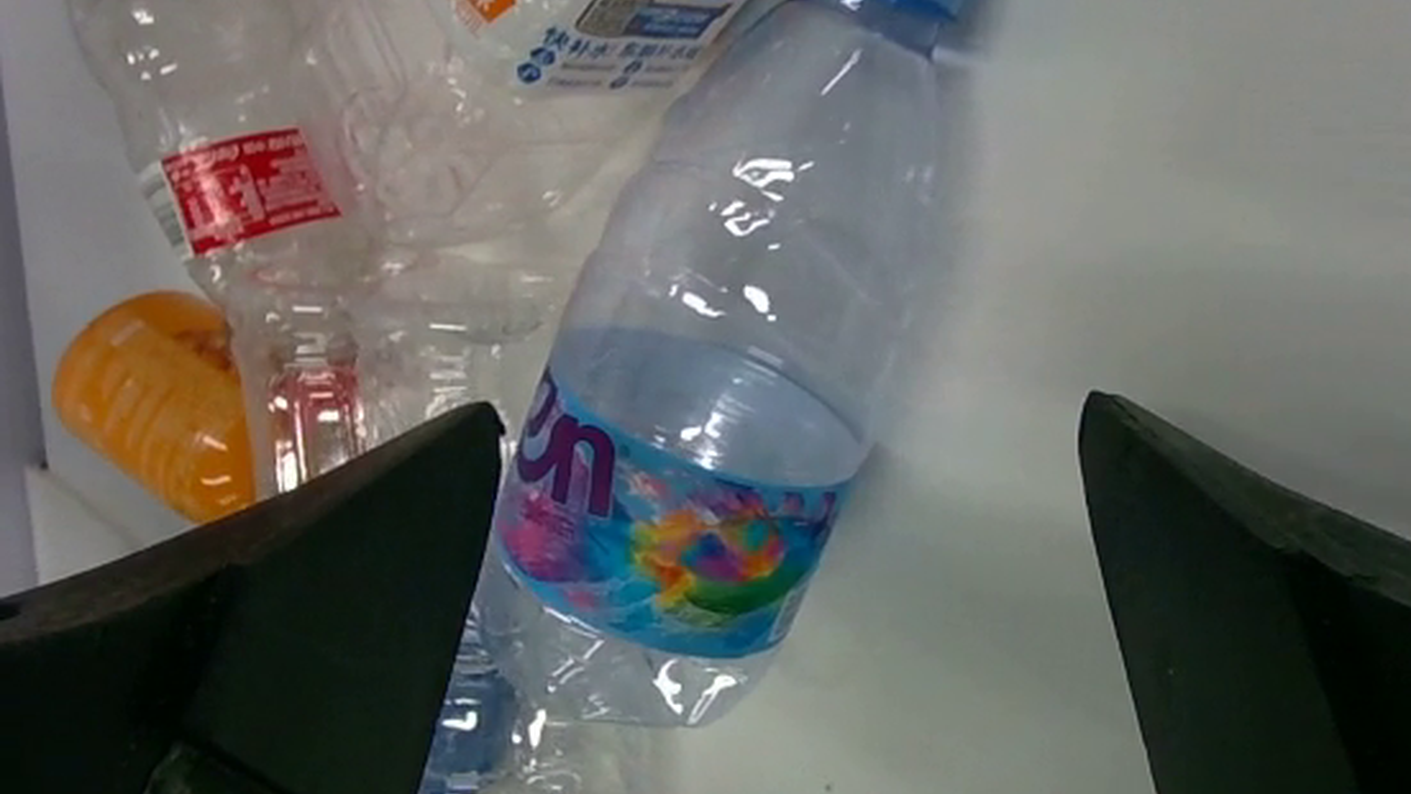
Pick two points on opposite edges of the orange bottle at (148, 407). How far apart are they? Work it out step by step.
Physical size ≈ 6.9 cm
Opposite edges: (130, 300), (165, 499)
Size in pixels = √((165 − 130)² + (499 − 300)²) = 202 px
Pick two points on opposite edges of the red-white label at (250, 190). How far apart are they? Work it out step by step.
Physical size ≈ 3.0 cm
Opposite edges: (235, 139), (263, 235)
Size in pixels = √((263 − 235)² + (235 − 139)²) = 100 px
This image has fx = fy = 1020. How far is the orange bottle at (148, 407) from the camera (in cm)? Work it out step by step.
Distance from the camera = focal length × physical size ÷ size in pixels = 1020 × 6.9 ÷ 202 = 34.8 cm
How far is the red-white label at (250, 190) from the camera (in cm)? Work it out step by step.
Distance from the camera = focal length × physical size ÷ size in pixels = 1020 × 3.0 ÷ 100 = 30.6 cm
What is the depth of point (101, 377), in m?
0.33
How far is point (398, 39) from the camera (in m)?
0.21
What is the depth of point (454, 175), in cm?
24.5
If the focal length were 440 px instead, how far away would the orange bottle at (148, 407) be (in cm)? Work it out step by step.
Distance from the camera = focal length × physical size ÷ size in pixels = 440 × 6.9 ÷ 202 = 15.0 cm
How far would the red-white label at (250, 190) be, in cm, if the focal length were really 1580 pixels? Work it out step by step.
Distance from the camera = focal length × physical size ÷ size in pixels = 1580 × 3.0 ÷ 100 = 47.4 cm
